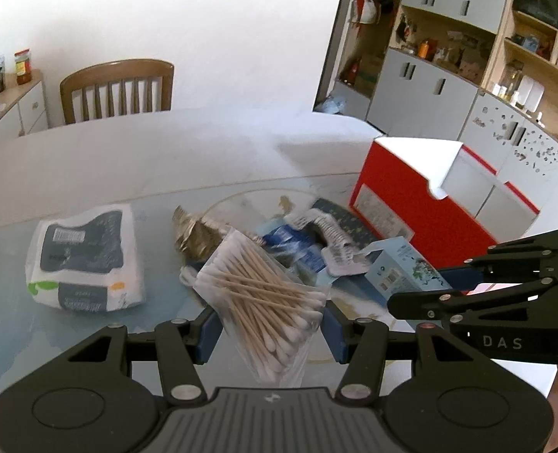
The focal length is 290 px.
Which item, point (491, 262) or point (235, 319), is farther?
point (491, 262)

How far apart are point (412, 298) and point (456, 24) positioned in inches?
101.72

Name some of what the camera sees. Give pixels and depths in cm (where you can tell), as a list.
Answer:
- glass tabletop (29, 341)
- white-and-navy tissue pack (81, 259): 21.8 cm

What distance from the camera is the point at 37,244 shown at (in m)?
0.203

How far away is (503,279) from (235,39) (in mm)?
1245

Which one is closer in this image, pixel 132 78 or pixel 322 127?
pixel 322 127

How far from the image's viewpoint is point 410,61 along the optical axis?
78.44 inches

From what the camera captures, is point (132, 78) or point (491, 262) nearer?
point (491, 262)

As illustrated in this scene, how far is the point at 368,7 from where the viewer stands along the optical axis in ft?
7.335

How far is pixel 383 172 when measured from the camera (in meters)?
0.334

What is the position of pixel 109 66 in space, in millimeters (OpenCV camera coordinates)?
(-613, -595, 813)

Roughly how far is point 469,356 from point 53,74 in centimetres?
132.9

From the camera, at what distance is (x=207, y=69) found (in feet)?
3.505

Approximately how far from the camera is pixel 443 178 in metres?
0.516

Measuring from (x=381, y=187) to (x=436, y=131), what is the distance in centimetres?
207.1

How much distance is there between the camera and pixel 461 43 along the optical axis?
173.3 centimetres

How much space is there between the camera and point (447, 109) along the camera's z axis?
181.3 centimetres

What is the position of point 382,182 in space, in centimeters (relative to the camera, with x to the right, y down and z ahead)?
(12.7, -5.5, 33.9)
